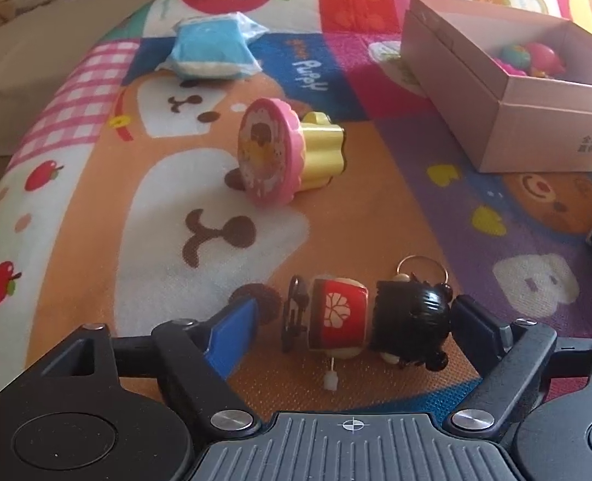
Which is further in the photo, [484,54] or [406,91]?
[406,91]

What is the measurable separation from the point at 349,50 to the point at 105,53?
256 millimetres

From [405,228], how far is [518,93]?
0.340ft

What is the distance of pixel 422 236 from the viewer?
0.206 meters

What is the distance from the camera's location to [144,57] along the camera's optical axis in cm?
36.1

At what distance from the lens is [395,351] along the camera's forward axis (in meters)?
0.136

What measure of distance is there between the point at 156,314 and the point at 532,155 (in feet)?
0.780

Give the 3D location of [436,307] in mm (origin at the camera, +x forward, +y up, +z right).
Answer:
(131, -23, 47)

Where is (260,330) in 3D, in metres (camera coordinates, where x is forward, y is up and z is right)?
(0.169, -0.038, -0.015)

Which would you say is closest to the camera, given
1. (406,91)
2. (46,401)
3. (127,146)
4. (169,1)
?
(46,401)

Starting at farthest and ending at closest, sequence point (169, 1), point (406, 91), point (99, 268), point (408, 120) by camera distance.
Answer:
point (169, 1)
point (406, 91)
point (408, 120)
point (99, 268)

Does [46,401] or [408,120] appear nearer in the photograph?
[46,401]

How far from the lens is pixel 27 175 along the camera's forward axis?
9.73 inches

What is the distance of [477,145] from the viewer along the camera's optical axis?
0.235 metres

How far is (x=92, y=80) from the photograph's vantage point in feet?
1.067

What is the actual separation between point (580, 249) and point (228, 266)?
19.4 cm

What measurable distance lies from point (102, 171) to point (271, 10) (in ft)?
0.955

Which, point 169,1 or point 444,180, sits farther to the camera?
point 169,1

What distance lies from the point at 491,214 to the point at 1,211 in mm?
317

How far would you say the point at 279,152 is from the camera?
0.625ft

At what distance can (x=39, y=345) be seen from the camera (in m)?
0.155

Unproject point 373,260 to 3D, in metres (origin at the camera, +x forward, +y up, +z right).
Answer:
(0.196, -0.010, 0.038)

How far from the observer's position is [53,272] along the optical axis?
183 millimetres
